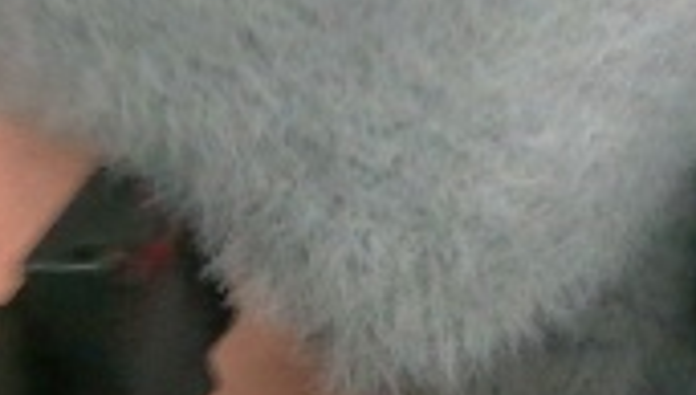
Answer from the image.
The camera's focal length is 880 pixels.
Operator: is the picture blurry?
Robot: Yes, it's quite blurry.
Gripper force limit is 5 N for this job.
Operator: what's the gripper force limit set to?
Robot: It's set to 5 N.
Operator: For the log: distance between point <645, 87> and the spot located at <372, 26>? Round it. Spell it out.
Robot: Three centimetres
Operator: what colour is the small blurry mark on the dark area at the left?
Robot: It's red.
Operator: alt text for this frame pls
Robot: Blurry close-up of a fluffy grey object with dark and orange-pink areas behind it.
